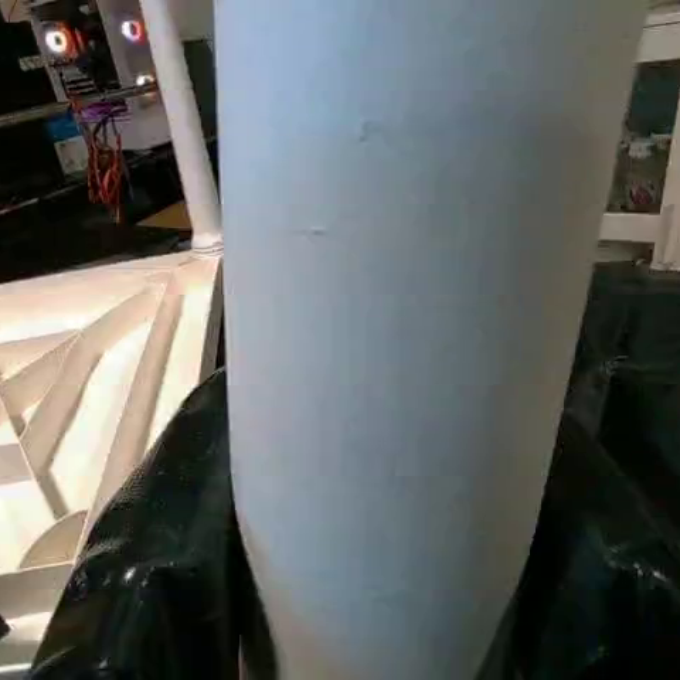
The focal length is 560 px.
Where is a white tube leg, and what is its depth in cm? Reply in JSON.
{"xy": [417, 149], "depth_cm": 4.7}
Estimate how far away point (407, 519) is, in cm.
6.0
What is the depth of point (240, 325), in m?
0.062
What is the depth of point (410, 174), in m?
0.048
